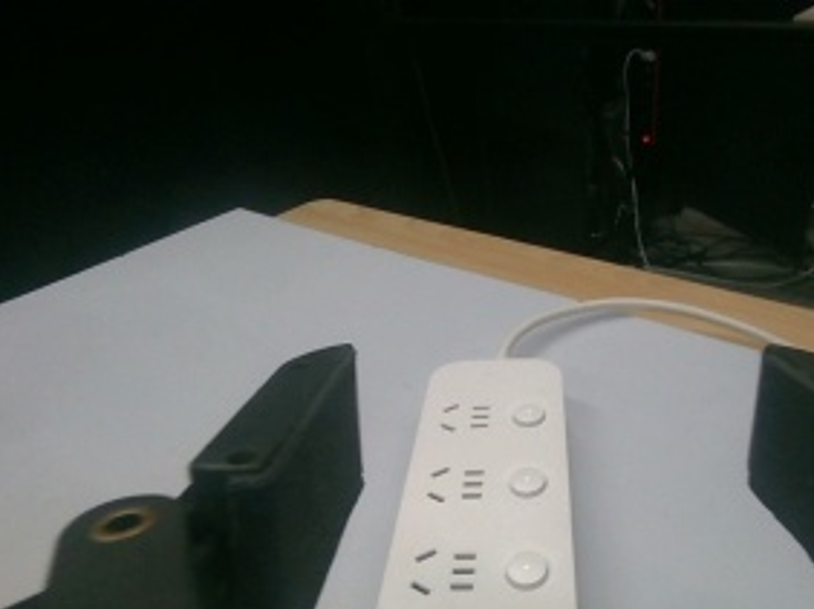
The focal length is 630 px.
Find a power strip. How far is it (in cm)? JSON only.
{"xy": [477, 601], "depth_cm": 21.0}
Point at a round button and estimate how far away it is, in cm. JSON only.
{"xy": [526, 567], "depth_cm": 21.7}
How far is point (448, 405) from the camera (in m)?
0.300
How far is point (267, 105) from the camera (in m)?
1.011
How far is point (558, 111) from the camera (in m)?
1.560
